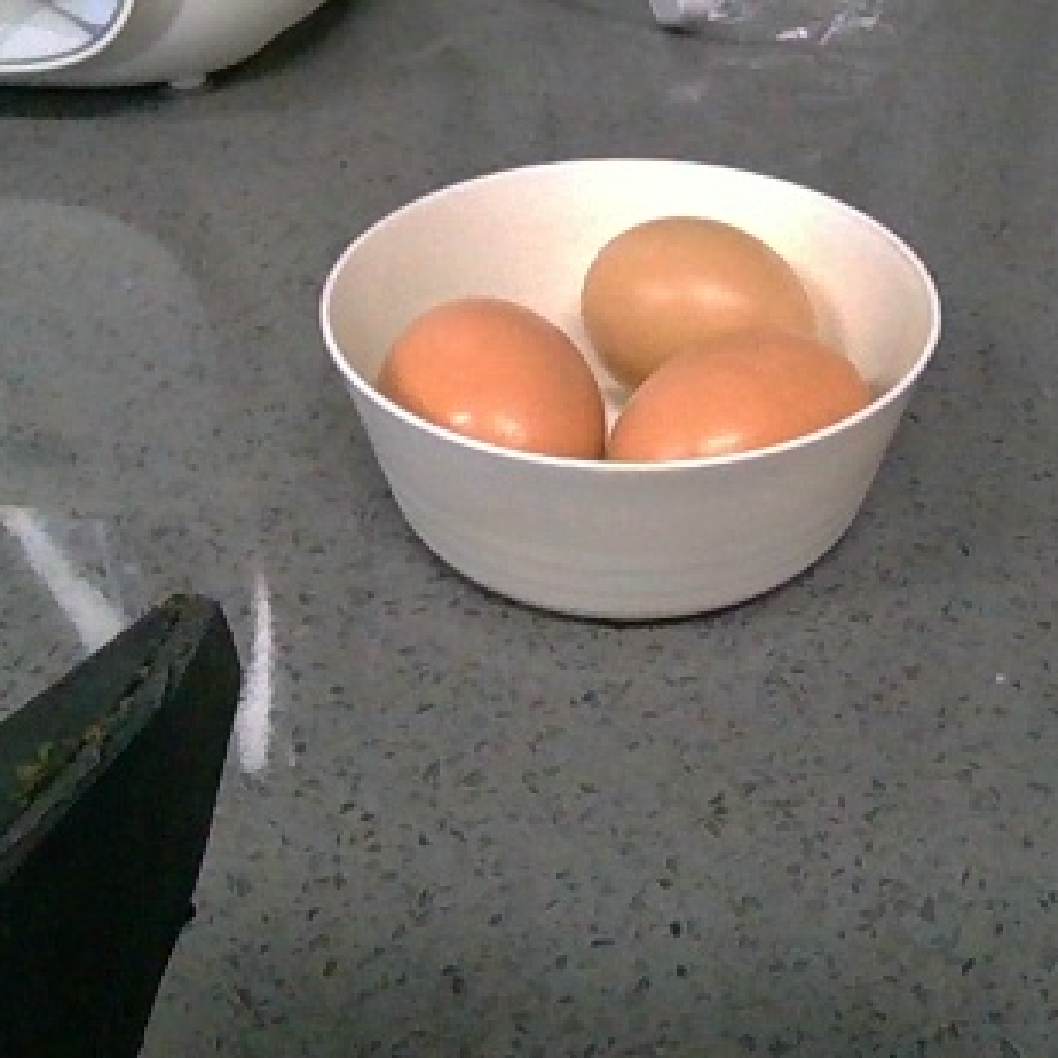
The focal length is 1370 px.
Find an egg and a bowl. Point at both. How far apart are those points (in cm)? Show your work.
Egg: at (489, 369), depth ≈ 25.4 cm
Bowl: at (571, 537), depth ≈ 23.5 cm
Difference across the image ≈ 3.3 cm
Depth difference = 25.4 - 23.5 = 1.9 cm
Straight-line distance = √(difference across the image² + depth difference²) = √(3.3² + 1.9²) = 3.8 cm
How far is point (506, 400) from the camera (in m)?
0.249
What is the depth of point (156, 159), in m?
0.436
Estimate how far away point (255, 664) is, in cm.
24.5
